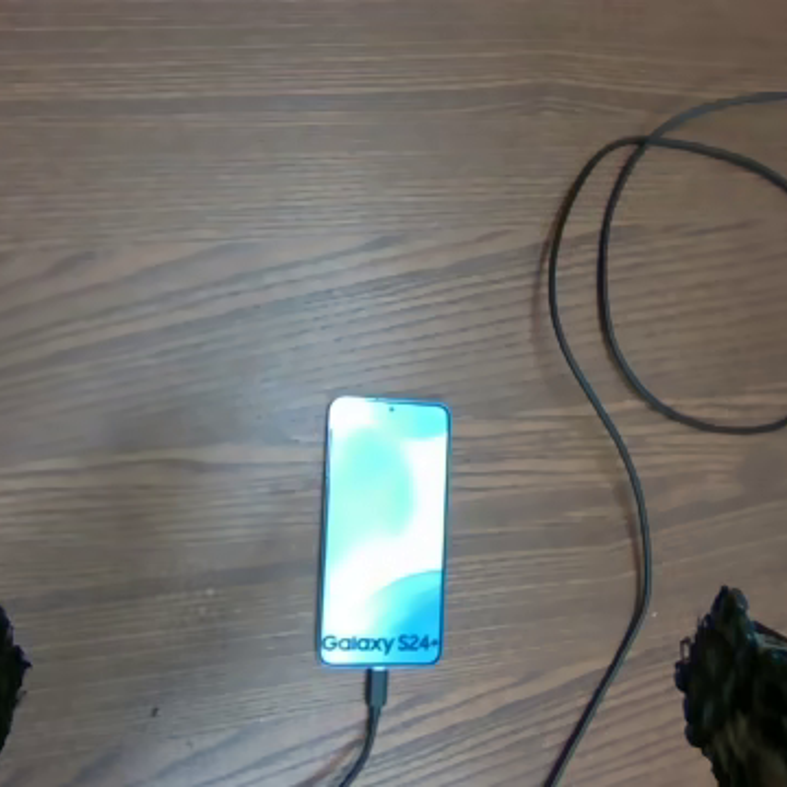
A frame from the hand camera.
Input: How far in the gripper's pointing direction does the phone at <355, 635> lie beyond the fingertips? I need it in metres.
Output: 0.244 m or so.
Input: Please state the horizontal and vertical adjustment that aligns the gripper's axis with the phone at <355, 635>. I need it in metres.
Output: The gripper should go 0.007 m to the left and 0.241 m down.
